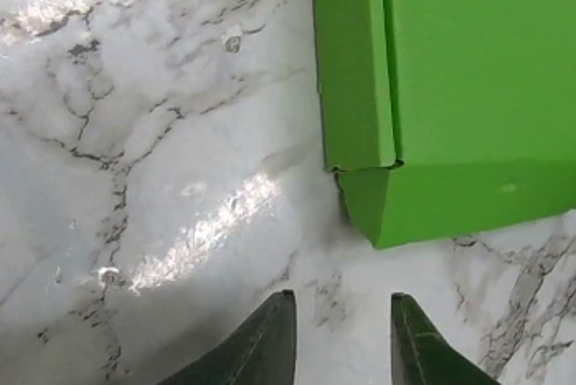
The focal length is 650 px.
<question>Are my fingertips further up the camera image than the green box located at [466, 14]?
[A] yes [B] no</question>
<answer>B</answer>
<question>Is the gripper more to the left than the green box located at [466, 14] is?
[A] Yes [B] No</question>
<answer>A</answer>
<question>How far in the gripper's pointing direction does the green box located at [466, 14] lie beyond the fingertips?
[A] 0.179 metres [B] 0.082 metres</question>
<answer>B</answer>
